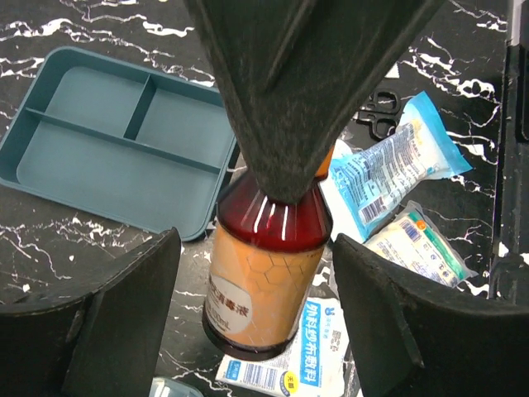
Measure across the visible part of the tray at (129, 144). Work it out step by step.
Physical size ≈ 21.5 cm
Edges: (19, 109), (226, 173)
Apparent size = √((226 - 19)² + (173 - 109)²) = 217 px
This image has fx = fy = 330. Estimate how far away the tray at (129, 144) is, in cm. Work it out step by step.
Depth = focal length × physical size / apparent size = 330 × 21.5 / 217 = 32.7 cm
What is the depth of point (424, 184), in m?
0.344
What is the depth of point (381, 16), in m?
0.070
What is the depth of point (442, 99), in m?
0.368
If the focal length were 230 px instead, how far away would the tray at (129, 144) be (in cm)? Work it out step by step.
Depth = focal length × physical size / apparent size = 230 × 21.5 / 217 = 22.8 cm
